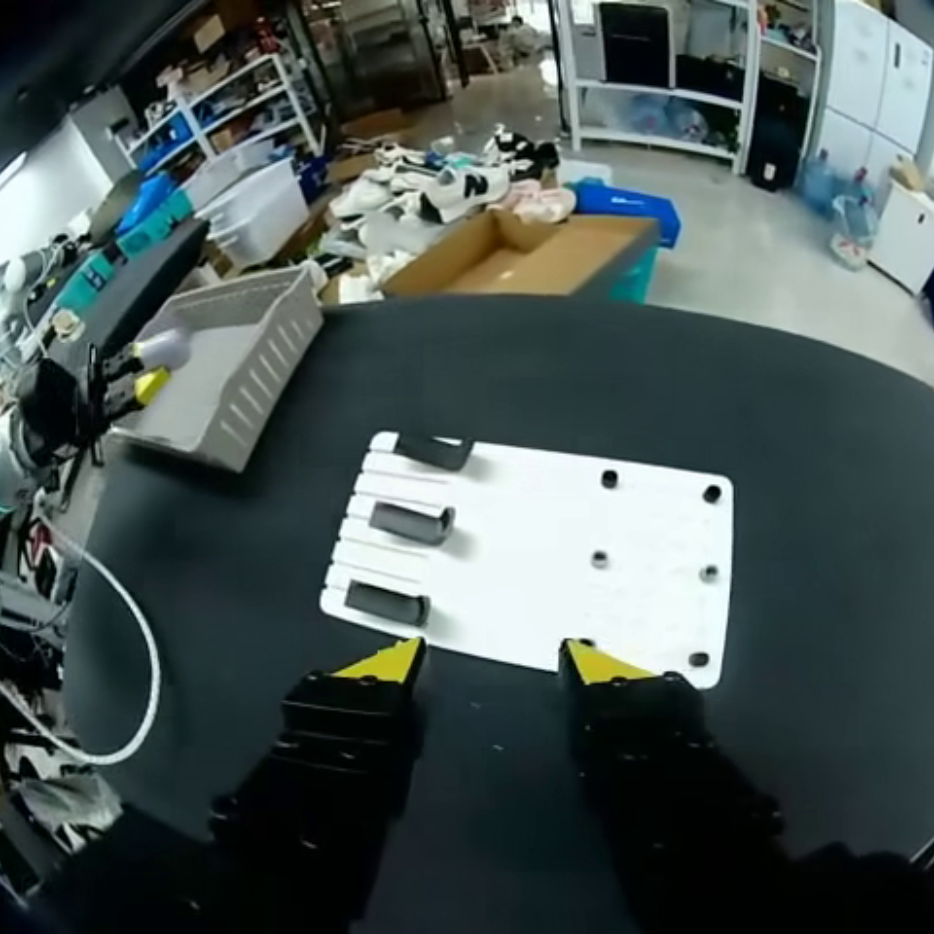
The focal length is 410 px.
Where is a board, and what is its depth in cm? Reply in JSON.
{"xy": [545, 565], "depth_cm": 28.0}
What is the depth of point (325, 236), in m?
0.97
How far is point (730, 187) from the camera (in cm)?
174.0
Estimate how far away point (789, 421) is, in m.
0.30
